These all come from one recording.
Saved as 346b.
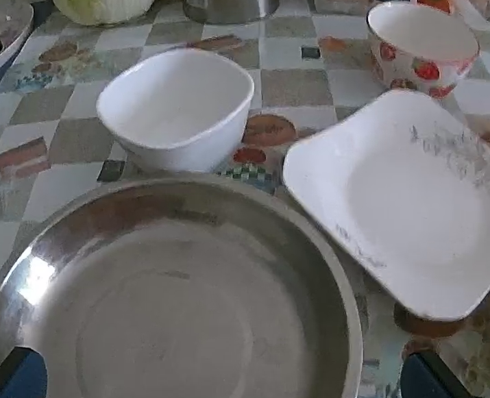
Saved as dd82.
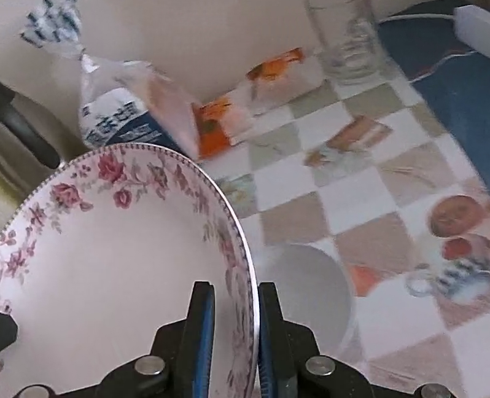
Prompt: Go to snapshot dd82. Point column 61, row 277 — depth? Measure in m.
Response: 0.18 meters

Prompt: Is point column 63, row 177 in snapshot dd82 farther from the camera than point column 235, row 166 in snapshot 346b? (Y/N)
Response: N

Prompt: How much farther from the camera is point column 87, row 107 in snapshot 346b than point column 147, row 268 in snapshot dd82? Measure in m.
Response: 0.24 meters

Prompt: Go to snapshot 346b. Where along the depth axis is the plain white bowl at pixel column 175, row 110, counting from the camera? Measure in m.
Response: 0.37 meters

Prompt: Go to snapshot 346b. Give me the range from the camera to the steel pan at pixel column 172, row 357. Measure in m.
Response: 0.24 meters

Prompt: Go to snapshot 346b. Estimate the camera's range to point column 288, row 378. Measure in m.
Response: 0.23 meters

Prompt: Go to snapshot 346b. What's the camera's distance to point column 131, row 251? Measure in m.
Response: 0.29 meters

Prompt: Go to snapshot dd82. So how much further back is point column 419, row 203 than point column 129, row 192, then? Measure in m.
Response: 0.15 meters

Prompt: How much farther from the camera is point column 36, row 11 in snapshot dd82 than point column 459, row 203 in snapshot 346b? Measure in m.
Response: 0.10 meters

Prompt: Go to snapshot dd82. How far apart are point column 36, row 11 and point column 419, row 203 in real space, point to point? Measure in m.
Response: 0.51 meters

